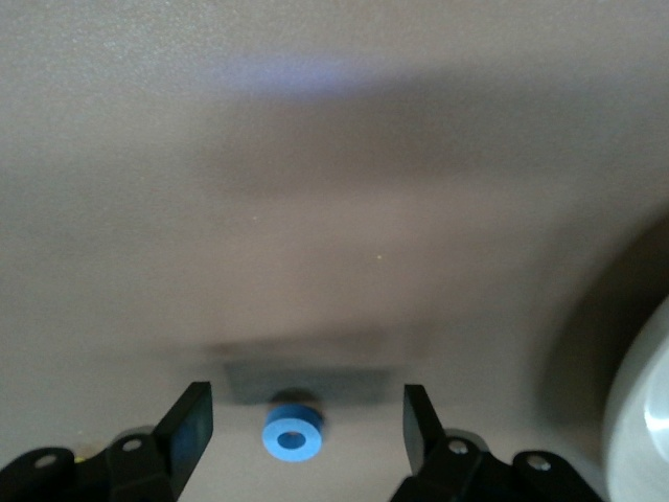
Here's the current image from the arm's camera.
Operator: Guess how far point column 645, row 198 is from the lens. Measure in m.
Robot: I'd say 0.132 m.
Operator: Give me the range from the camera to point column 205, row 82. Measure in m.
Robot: Looks like 0.119 m.
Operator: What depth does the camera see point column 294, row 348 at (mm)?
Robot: Somewhere near 157 mm.
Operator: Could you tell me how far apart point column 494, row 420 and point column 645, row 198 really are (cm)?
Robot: The distance is about 10.3 cm.
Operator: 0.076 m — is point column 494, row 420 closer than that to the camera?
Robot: nope
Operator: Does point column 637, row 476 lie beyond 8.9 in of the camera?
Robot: nope
